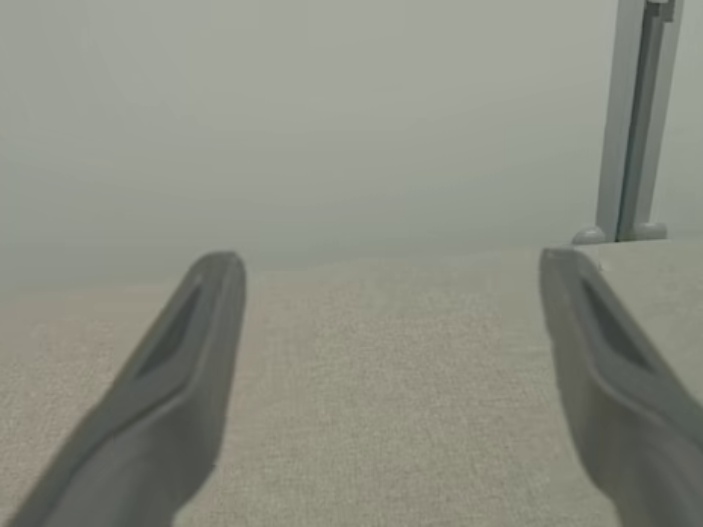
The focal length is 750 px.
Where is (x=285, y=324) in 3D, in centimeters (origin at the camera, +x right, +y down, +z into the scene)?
(-3.8, 3.5, 44.7)

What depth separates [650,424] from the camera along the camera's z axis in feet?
0.245

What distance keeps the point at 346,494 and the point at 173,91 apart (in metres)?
0.458

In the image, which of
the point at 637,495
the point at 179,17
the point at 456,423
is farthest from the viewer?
the point at 179,17

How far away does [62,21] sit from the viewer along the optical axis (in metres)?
0.628

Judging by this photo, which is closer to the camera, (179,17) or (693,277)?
(693,277)

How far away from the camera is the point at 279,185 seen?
0.733 m

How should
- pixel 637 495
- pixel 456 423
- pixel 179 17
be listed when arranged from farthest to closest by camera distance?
1. pixel 179 17
2. pixel 456 423
3. pixel 637 495

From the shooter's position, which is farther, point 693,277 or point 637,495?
point 693,277

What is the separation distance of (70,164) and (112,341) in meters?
0.306

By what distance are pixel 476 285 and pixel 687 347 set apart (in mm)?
131

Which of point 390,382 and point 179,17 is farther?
point 179,17

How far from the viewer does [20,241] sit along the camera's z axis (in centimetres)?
72.9

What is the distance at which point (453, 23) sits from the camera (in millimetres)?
664

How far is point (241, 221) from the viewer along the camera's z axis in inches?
29.44

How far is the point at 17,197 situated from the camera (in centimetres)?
70.5

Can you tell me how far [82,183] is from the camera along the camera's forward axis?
707mm

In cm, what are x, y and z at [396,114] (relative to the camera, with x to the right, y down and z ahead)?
(4.2, -14.2, 70.5)

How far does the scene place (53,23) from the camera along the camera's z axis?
628 millimetres

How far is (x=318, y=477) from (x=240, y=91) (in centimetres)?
43.5

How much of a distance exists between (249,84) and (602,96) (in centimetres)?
34.1

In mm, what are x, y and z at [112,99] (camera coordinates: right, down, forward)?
(-214, -147, 669)

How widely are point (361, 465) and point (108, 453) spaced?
27.3 cm
